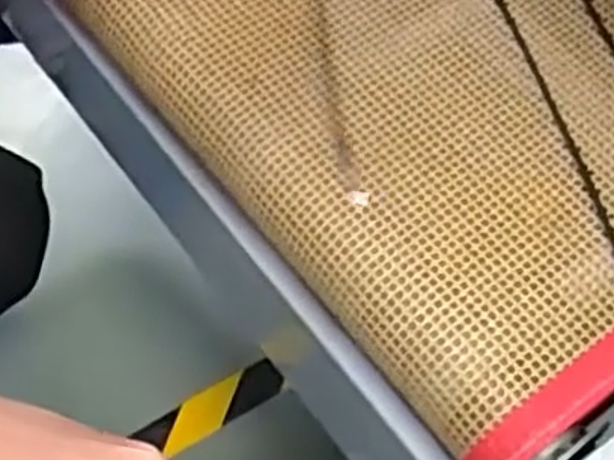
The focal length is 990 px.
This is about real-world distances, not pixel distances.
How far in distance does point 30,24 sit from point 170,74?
0.280 metres

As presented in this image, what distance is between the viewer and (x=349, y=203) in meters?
0.489

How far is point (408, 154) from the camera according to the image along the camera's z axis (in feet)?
1.660

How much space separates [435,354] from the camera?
459 millimetres

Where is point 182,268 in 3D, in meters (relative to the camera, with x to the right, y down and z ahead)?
(-0.139, 0.043, 1.120)

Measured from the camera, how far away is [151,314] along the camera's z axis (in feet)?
3.679

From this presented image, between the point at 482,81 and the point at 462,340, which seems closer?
the point at 462,340

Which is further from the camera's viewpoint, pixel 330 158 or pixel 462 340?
pixel 330 158

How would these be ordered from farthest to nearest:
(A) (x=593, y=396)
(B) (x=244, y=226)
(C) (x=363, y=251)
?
(B) (x=244, y=226) > (C) (x=363, y=251) > (A) (x=593, y=396)

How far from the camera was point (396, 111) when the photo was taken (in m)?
0.518

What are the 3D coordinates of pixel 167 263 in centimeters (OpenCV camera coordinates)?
(-15.8, 3.9, 113.5)

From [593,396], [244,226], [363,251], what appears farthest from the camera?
[244,226]

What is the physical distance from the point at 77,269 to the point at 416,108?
74.7cm

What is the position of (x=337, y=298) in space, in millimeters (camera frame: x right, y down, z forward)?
(15, 34, 488)

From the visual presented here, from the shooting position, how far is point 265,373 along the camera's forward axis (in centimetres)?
103.0

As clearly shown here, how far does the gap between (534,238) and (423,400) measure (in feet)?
0.314

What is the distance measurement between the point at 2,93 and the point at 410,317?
0.935 m

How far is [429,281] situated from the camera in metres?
0.472

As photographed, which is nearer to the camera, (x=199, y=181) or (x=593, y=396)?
(x=593, y=396)

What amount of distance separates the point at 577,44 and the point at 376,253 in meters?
0.177

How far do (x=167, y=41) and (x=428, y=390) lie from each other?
0.238 metres

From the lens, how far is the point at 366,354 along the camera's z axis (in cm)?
48.7

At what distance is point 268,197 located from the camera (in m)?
0.512
